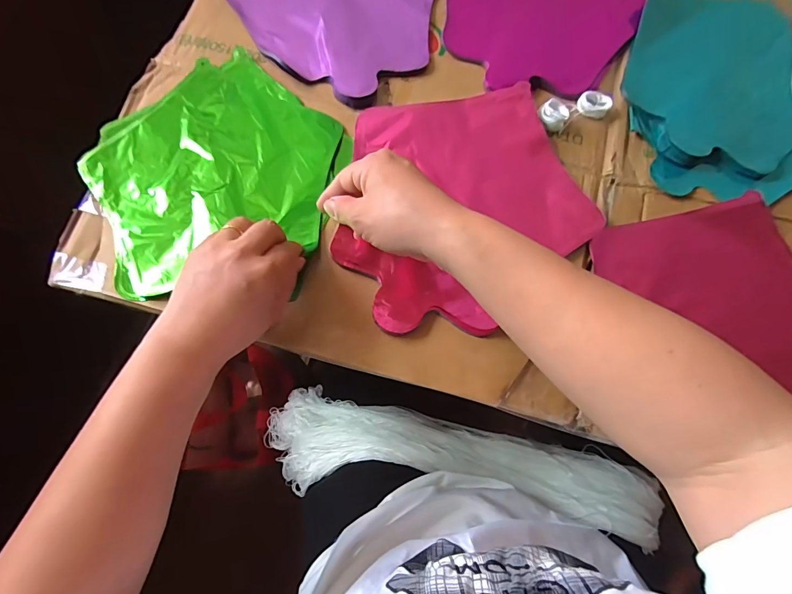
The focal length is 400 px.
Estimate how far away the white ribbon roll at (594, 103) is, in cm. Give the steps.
Edges: (575, 105), (613, 105)
True span ≈ 3.8 cm
Span in the image = 613 − 575 = 38 px
Depth = focal length × true span / span in the image = 400 × 3.8 / 38 = 40.0 cm
